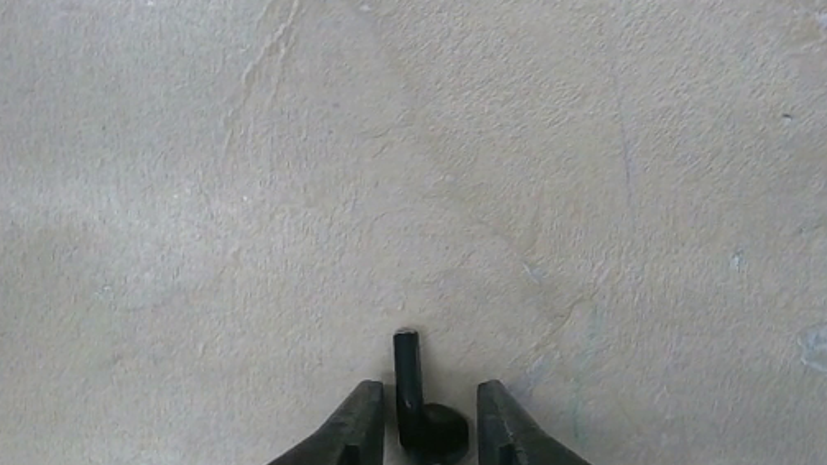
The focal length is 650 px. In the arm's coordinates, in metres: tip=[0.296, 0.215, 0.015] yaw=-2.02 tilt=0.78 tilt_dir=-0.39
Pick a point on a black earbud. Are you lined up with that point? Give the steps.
Black earbud: at (433, 429)
Going straight down, the gripper lands at: (430, 395)
Offset right in the image ≈ 0.001 m
Offset up in the image ≈ -0.009 m
Image right, in the arm's axes = (cos(yaw), sin(yaw)) = (cos(-2.02), sin(-2.02)) = (-0.434, -0.901)
Image up, in the arm's axes = (-sin(yaw), cos(yaw)) = (0.901, -0.434)
Move = offset right * image right + offset up * image up = 0.001 * (-0.434, -0.901) + (-0.009) * (0.901, -0.434) = (-0.009, 0.003) m
New position = tip + move = (0.296, 0.215) + (-0.009, 0.003) = (0.287, 0.218) m
Distance to move = sqrt((-0.009)^2 + 0.003^2) = 0.009 m
Lined up (within 0.02 m)? 0.009 < 0.02, so yes
